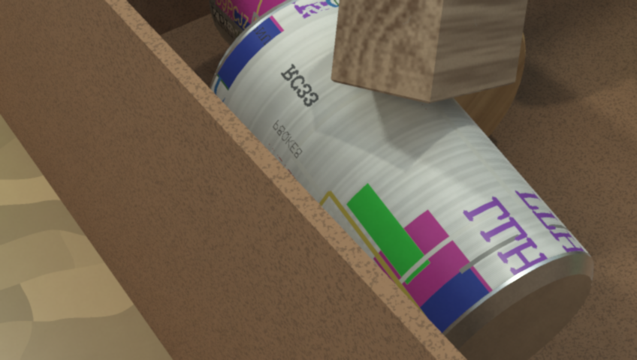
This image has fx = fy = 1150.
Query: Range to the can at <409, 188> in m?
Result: About 0.321 meters.
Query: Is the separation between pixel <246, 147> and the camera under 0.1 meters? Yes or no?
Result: No
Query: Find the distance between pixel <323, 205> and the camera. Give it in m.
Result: Pixel <323, 205> sits about 0.333 meters away.
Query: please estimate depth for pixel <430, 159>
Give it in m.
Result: Around 0.325 meters.
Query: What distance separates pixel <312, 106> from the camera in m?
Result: Looks like 0.339 meters.
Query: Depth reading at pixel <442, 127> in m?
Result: About 0.334 meters from the camera.
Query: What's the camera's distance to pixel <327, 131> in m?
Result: 0.335 meters.
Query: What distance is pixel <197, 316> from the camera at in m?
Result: 0.342 meters, roughly.
